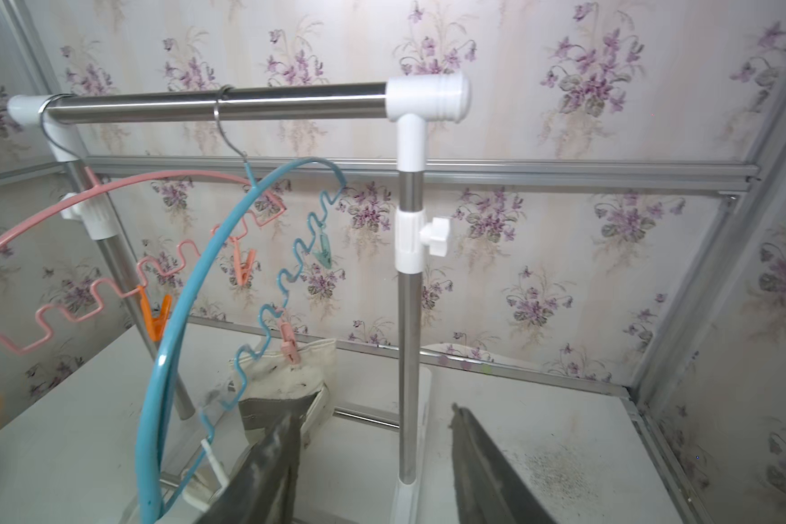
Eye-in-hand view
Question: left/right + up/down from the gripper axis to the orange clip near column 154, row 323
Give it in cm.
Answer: left 29.1, then down 17.4

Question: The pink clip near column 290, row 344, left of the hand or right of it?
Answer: left

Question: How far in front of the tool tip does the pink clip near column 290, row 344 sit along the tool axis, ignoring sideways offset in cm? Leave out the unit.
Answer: 24.0

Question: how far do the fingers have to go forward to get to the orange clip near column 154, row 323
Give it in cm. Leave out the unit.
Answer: 25.8

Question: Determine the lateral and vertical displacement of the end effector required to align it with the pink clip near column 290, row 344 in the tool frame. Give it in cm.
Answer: left 10.6, then down 19.0

